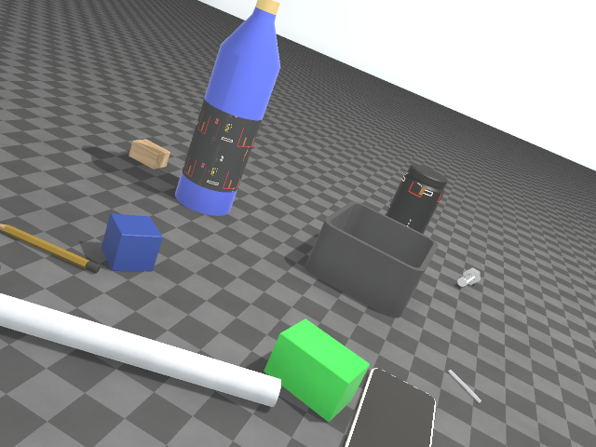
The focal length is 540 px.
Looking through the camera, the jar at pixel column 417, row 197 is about 91.8 centimetres away.
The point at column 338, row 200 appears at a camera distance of 109.7 centimetres.
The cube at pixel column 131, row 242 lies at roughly 58.4 centimetres from the camera.
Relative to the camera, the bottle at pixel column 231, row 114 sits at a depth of 74.8 centimetres.
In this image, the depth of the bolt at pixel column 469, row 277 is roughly 91.9 centimetres.
